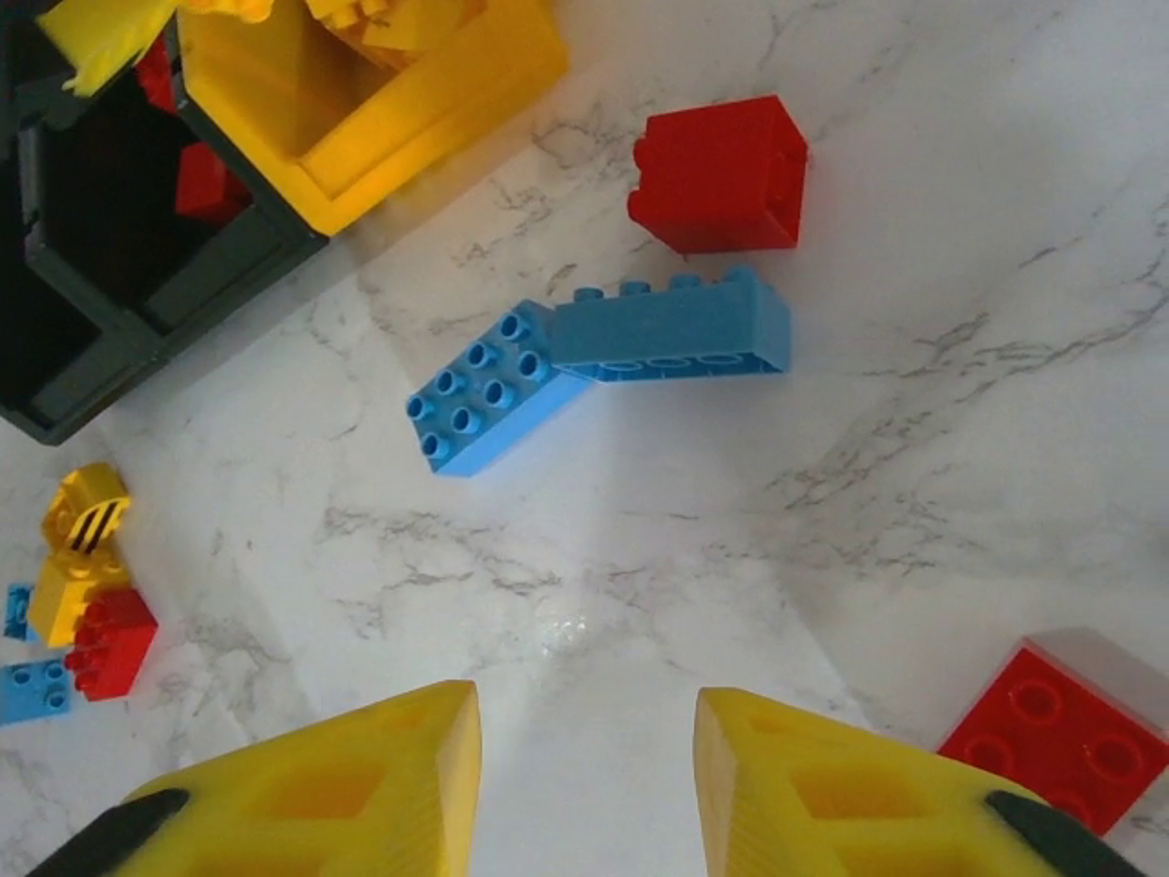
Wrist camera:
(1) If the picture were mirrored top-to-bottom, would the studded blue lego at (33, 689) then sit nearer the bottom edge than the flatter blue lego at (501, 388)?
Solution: no
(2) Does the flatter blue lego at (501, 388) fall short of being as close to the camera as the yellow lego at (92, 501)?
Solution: no
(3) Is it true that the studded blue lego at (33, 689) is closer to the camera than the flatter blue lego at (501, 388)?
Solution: no
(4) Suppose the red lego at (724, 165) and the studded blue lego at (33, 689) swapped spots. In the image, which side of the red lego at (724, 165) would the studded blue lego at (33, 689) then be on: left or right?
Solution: right
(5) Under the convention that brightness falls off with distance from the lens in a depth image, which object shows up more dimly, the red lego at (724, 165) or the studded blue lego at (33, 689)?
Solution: the studded blue lego
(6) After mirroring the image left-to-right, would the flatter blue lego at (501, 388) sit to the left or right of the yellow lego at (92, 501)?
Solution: left
